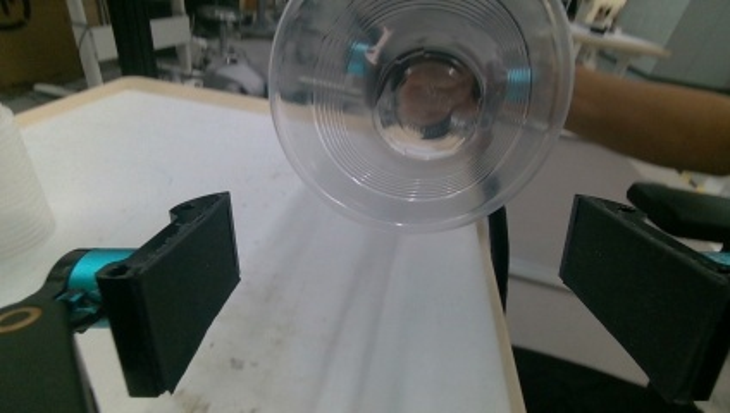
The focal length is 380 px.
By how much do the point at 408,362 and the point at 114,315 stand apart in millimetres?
208

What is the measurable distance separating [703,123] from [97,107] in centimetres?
68.4

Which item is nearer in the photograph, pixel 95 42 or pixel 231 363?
pixel 231 363

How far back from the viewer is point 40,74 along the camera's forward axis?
2.057m

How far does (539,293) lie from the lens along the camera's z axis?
1.183 meters

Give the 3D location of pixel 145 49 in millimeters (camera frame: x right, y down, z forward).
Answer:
(-709, -509, 1196)

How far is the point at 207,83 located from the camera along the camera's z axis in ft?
6.955

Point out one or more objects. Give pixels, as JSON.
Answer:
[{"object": "clear ribbed plastic cup", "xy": [422, 107]}]

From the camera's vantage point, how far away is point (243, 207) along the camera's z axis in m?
0.356

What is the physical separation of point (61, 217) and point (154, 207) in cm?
6.7

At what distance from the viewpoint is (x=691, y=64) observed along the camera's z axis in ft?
12.343

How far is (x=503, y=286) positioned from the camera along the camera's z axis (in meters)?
0.331

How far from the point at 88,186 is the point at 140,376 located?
1.177ft

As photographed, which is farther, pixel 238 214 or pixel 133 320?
pixel 238 214

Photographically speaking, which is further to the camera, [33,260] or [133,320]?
[33,260]

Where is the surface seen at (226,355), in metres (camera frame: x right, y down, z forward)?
(-0.083, 0.089, 0.224)

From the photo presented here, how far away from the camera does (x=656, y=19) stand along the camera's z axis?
3.685 metres

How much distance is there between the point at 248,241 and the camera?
316mm
